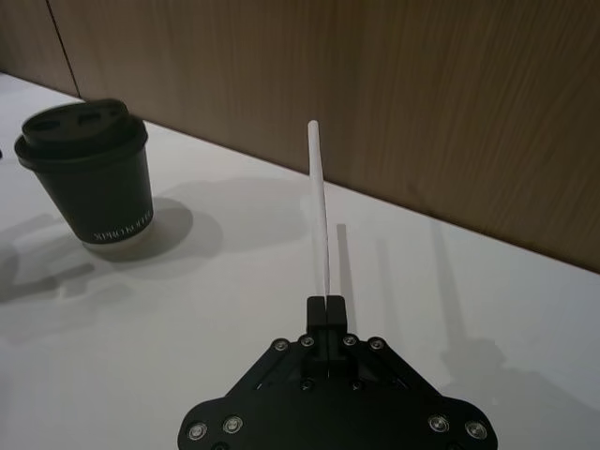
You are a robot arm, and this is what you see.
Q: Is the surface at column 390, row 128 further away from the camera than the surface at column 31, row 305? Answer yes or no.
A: Yes
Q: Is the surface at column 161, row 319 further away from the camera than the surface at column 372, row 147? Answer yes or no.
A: No
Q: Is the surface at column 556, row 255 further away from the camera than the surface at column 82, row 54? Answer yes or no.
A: No
